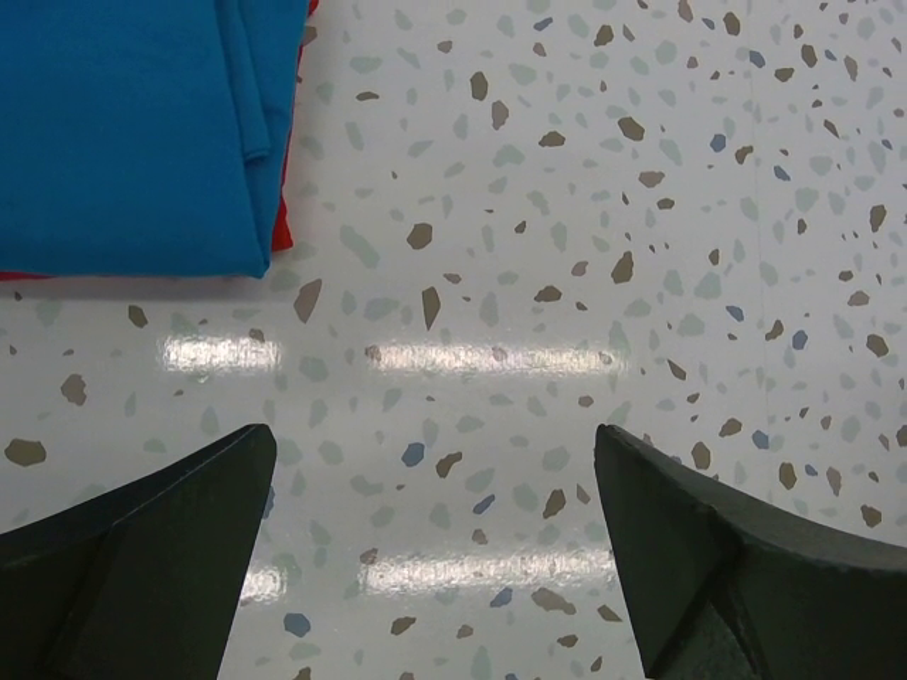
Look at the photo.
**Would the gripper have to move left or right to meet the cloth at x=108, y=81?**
For the cloth at x=108, y=81, it's left.

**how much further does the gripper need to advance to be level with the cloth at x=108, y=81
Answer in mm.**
I'd say 172 millimetres.

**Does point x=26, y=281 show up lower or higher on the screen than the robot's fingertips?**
Point x=26, y=281 is higher in the picture.

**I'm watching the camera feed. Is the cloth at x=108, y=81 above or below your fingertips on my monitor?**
In the picture, the cloth at x=108, y=81 is above the fingertips.

